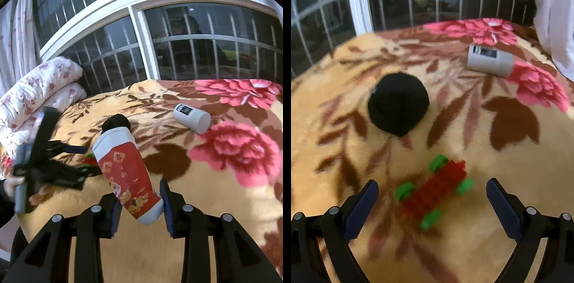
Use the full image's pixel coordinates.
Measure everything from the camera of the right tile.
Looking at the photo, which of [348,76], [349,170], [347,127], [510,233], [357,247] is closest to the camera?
[510,233]

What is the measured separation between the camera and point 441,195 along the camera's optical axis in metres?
0.11

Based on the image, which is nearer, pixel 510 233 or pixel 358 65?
pixel 510 233

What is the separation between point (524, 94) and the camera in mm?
201

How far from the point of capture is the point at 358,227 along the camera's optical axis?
0.234 feet

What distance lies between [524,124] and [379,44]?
1.243ft

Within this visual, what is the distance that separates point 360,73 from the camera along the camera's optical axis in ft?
0.75

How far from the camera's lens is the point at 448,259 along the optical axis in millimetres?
85

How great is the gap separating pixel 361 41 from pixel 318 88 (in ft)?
0.61

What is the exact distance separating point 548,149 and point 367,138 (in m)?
0.23

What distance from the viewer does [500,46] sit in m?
0.31

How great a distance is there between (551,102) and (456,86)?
0.19m

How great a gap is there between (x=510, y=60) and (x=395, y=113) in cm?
19.9

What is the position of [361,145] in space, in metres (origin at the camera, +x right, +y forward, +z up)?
(-0.076, 0.145, -0.004)

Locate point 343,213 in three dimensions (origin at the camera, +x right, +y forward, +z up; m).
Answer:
(-0.053, 0.067, -0.043)

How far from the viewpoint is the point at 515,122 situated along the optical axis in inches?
6.71

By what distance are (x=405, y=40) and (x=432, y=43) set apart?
0.08 m

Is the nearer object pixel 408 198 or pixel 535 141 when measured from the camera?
pixel 408 198

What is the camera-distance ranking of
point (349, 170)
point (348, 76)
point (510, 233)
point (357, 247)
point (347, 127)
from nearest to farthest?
1. point (510, 233)
2. point (357, 247)
3. point (349, 170)
4. point (347, 127)
5. point (348, 76)

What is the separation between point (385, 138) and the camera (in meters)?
0.15

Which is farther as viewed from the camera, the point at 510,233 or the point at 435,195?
the point at 435,195

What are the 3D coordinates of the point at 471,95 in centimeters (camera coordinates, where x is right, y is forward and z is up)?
(5.5, 19.2, 6.5)

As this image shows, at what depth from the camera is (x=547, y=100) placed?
0.654 ft
